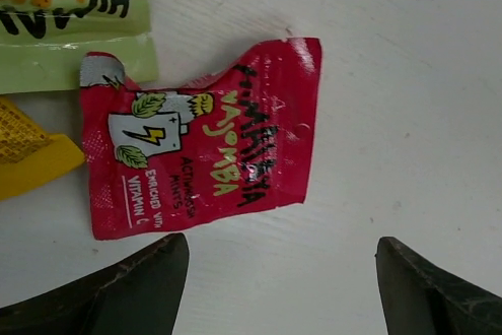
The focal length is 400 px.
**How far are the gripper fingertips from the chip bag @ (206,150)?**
5.5 cm

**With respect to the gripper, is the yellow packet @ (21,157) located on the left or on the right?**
Left

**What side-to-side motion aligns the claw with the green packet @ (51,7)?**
Left by 6.9 cm

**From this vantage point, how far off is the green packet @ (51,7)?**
12.0 cm

